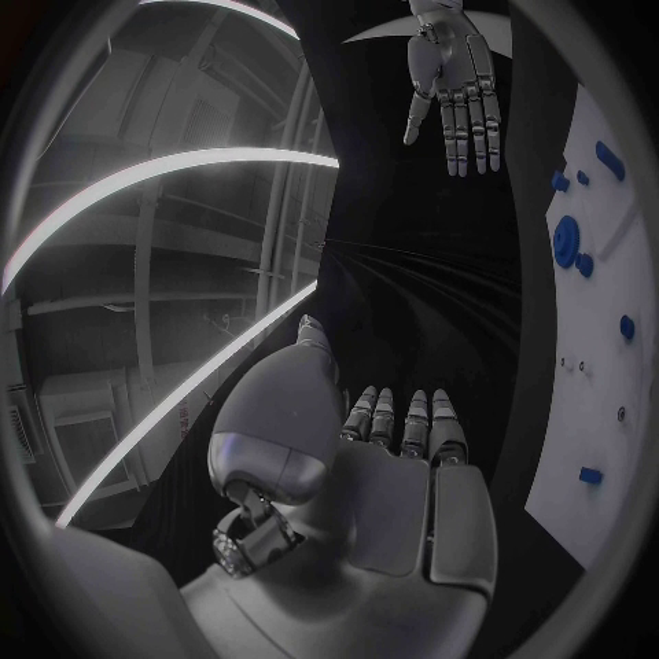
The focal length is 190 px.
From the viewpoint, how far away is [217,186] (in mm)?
1656

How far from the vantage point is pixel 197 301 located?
1.938 m

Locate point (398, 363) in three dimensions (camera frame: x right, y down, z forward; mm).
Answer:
(319, 124, 862)

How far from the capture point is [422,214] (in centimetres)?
101.2

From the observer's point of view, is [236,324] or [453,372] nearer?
[453,372]

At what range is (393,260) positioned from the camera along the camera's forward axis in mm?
1106

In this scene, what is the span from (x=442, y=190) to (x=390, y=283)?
1.978ft

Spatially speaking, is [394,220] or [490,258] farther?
[394,220]

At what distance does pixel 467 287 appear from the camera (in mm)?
850

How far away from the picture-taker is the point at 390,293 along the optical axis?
3.419 ft

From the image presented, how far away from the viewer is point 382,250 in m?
1.143

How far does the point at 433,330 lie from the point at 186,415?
237.3cm

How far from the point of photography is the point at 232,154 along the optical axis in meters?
1.119

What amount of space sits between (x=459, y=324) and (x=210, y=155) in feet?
6.027

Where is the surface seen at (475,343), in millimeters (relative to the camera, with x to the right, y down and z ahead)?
(667, 49, 722)

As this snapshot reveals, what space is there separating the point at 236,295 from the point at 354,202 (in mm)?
1679

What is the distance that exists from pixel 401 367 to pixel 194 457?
1080 millimetres

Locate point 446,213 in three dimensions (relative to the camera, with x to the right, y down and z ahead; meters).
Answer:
(0.691, -0.566, 0.924)

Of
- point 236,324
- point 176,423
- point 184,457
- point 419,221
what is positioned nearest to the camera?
point 184,457

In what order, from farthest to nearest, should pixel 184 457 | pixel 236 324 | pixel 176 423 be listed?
1. pixel 236 324
2. pixel 176 423
3. pixel 184 457

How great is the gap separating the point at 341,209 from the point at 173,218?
1.735 meters

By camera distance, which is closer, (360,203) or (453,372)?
(453,372)

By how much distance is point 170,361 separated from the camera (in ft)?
6.093
